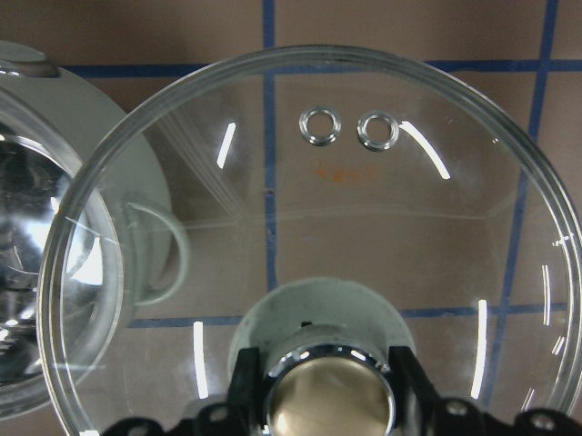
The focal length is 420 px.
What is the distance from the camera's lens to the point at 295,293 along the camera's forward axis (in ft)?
0.512

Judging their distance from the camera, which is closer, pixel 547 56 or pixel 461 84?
pixel 461 84

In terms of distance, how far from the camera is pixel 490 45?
0.354 m

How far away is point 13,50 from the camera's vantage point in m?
0.270

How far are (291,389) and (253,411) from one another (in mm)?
14

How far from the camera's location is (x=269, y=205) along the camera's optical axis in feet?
1.264

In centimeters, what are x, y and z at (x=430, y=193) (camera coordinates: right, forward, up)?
(12.2, 37.1, 2.2)

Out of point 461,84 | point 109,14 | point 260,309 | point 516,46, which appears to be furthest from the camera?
point 516,46

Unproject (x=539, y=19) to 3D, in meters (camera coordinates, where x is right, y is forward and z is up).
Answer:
(0.206, 0.349, 0.166)

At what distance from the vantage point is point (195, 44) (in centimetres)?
34.2

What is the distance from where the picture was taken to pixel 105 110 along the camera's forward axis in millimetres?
305

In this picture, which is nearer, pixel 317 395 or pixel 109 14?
pixel 317 395

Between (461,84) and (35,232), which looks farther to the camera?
(35,232)

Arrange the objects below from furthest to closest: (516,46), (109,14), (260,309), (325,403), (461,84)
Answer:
1. (516,46)
2. (109,14)
3. (461,84)
4. (260,309)
5. (325,403)

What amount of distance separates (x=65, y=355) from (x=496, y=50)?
1.250 ft

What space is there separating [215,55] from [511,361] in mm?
407

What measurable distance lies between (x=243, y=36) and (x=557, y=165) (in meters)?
0.310

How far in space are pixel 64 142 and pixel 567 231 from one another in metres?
0.266

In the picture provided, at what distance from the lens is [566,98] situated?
0.371 metres

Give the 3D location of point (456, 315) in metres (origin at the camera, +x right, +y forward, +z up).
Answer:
(0.171, 0.440, -0.100)

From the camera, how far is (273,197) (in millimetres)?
381

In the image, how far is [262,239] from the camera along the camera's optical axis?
1.307 feet
